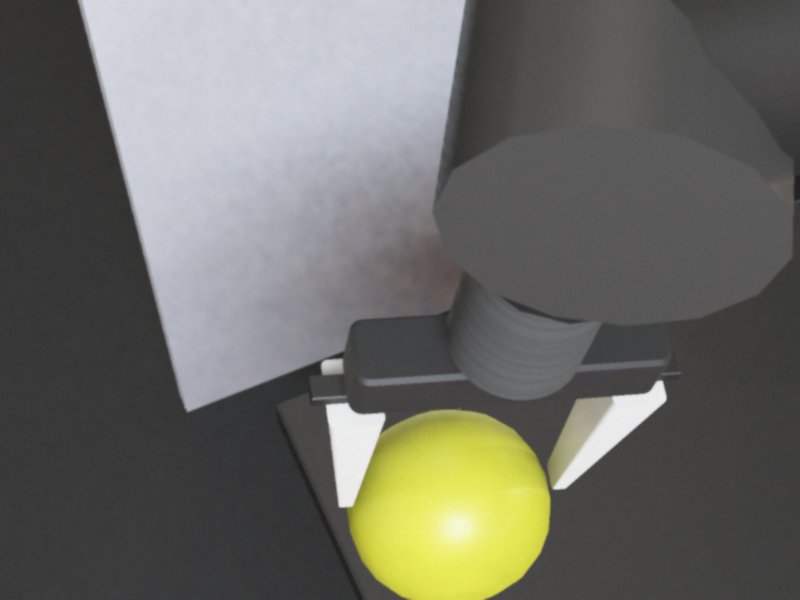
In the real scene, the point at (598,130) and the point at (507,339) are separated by 6 inches, point to point.
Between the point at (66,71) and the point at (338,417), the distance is 54 inches.
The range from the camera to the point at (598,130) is 14 inches.
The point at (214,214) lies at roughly 53 inches from the camera.
